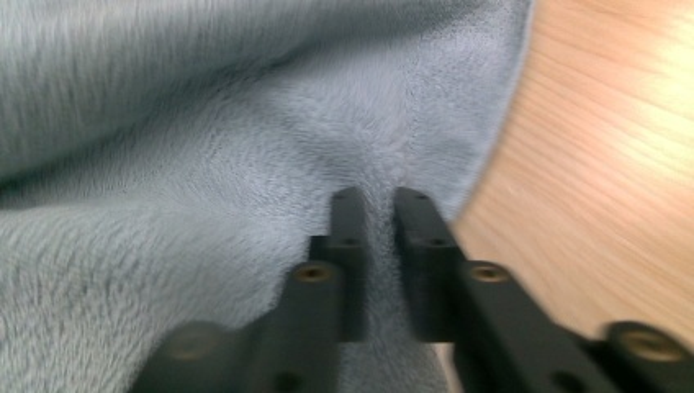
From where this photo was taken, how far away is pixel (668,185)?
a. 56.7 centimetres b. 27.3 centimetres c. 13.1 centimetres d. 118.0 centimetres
c. 13.1 centimetres
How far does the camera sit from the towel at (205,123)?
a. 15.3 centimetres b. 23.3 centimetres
a. 15.3 centimetres
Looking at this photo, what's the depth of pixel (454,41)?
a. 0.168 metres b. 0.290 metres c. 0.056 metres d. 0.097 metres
a. 0.168 metres
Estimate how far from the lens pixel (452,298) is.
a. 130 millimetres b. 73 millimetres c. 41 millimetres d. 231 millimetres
b. 73 millimetres
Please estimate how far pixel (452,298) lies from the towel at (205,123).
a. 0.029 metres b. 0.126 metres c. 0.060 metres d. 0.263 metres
b. 0.126 metres
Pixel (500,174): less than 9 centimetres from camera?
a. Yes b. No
b. No
